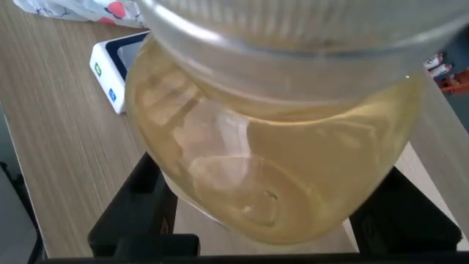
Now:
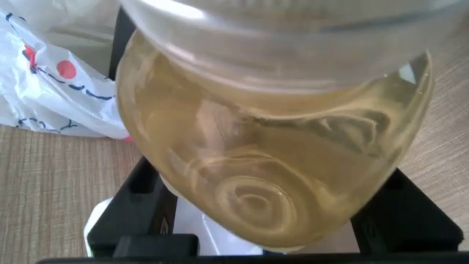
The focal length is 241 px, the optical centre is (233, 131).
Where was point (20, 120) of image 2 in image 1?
[38, 10]
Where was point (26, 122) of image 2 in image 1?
[41, 11]
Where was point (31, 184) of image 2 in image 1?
[57, 43]
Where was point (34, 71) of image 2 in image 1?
out of view
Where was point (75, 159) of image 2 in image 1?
[74, 32]
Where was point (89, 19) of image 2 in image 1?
out of view
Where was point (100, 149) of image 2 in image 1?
[86, 28]
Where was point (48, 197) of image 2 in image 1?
[67, 50]
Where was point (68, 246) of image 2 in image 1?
[84, 71]
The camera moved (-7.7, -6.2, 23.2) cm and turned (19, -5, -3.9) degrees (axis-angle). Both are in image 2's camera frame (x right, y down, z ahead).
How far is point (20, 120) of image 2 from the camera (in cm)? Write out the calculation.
Same point in image 1: (38, 10)
Lens distortion: small
With the camera's turn undone = (38, 10) rotated by (-19, 5, 3.9) degrees = (92, 93)
Disparity in x = 92 - 20 = 72 px
Pixels from centre = 92 - 233 = -141 px
Depth = (focal length · move right - pixels from centre · move ahead) / disparity = (241 · (-7.7) - (-141) · 23.2) / 72 = (-1855.7 - (-3271.2)) / 72 = 1415.5 / 72 = 19.7 cm
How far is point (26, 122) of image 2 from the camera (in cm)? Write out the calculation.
Same point in image 1: (41, 11)
Lens distortion: small
With the camera's turn undone = (41, 11) rotated by (-19, 5, 3.9) degrees = (95, 93)
Disparity in x = 95 - 26 = 69 px
Pixels from centre = 95 - 233 = -138 px
Depth = (focal length · move right - pixels from centre · move ahead) / disparity = (241 · (-7.7) - (-138) · 23.2) / 69 = (-1855.7 - (-3201.6)) / 69 = 1345.9 / 69 = 19.5 cm
